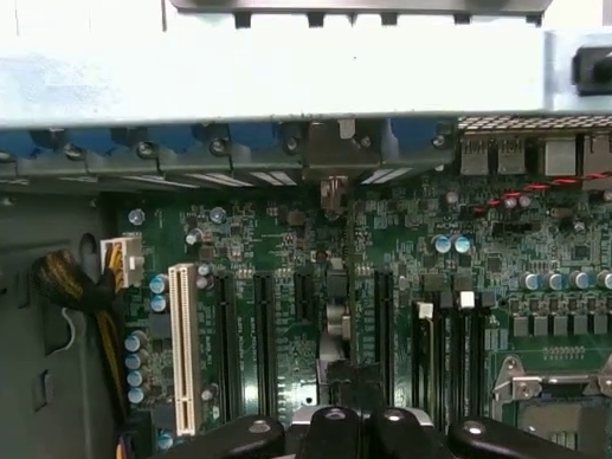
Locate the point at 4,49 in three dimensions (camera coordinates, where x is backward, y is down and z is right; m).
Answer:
(-0.089, -0.034, -0.056)

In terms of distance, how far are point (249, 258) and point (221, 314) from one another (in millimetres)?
32

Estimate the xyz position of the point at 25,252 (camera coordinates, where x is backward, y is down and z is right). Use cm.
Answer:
(-18.2, 0.9, -10.7)

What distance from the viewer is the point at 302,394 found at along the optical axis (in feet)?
0.796

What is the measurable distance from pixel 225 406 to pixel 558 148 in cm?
20.7

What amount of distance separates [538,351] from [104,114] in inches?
9.21

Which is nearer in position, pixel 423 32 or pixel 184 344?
pixel 423 32

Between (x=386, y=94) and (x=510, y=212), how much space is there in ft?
0.564

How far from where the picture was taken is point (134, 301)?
245mm

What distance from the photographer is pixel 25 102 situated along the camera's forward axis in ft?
0.297

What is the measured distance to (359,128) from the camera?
0.129 meters

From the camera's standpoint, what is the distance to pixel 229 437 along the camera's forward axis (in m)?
0.098

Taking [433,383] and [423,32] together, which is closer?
[423,32]

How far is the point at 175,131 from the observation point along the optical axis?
0.119 metres

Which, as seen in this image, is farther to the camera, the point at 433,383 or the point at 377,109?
the point at 433,383

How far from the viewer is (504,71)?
0.087 metres

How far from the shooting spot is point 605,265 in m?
0.234

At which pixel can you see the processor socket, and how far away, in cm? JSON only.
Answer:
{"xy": [560, 386], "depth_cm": 23.5}

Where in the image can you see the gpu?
(332, 338)
